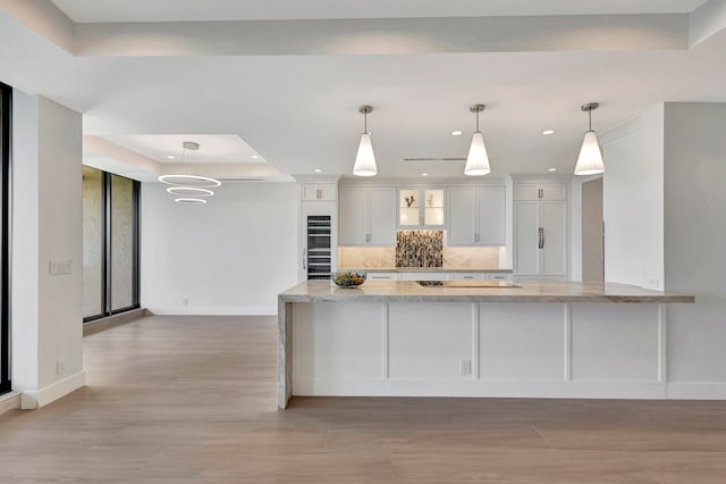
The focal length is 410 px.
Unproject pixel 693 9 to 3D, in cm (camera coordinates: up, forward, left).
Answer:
(135, 239, -193)

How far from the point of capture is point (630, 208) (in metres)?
3.75

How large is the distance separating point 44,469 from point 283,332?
5.19 feet

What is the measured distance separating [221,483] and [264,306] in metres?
5.52

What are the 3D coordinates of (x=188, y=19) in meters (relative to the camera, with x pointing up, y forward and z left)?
(1.35, 2.49, 1.06)

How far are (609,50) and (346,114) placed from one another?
6.44ft

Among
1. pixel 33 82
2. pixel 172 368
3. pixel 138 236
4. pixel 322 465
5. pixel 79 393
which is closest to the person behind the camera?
pixel 322 465

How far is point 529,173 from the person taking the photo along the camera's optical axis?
633 cm

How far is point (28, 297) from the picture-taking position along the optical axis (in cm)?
320

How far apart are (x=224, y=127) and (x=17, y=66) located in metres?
1.58

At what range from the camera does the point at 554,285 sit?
147 inches

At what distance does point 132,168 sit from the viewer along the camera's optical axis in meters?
6.23

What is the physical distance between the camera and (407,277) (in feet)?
21.0

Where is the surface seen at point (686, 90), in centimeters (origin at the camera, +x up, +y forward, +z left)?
(113, 306, -242)

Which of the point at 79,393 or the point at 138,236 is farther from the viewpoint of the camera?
the point at 138,236

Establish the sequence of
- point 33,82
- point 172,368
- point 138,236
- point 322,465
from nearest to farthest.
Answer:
1. point 322,465
2. point 33,82
3. point 172,368
4. point 138,236

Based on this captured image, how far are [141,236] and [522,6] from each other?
7327mm

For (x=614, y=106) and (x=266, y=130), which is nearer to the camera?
(x=614, y=106)

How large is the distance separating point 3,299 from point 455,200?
5.77m

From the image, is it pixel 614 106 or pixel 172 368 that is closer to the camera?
pixel 614 106

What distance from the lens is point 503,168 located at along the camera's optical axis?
19.6ft

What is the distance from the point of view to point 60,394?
3414mm

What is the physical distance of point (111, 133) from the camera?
4.23 m
